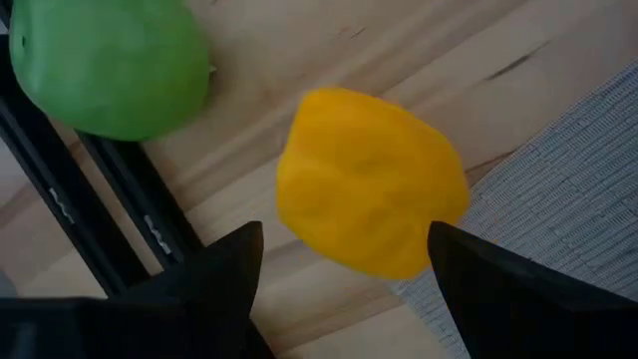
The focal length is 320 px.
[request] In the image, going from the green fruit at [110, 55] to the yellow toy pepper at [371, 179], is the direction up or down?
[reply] down
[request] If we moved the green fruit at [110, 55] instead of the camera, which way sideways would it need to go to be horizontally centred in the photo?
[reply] right
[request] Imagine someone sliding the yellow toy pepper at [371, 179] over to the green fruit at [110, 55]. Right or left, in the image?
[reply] left
